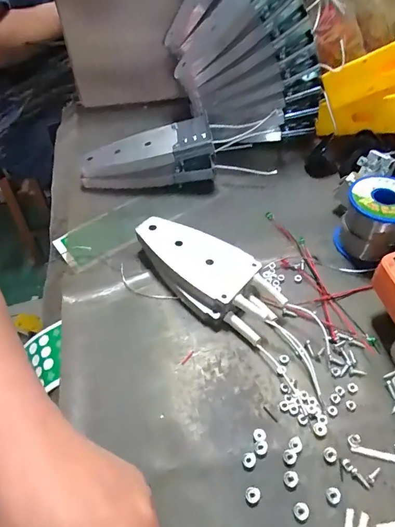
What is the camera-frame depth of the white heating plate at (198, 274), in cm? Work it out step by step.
Opposite edges: (143, 221), (238, 294)
Real size across the line of sight ≈ 11.6 cm
Size in the image = √((238 − 143)² + (294 − 221)²) = 120 px
Focal length ≈ 390 px
Depth = focal length × real size ÷ size in the image = 390 × 11.6 ÷ 120 = 37.7 cm
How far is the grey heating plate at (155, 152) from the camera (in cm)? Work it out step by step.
Opposite edges: (81, 164), (214, 147)
Real size across the line of sight ≈ 16.1 cm
Size in the image = √((214 − 81)² + (164 − 147)²) = 134 px
Depth = focal length × real size ÷ size in the image = 390 × 16.1 ÷ 134 = 46.9 cm
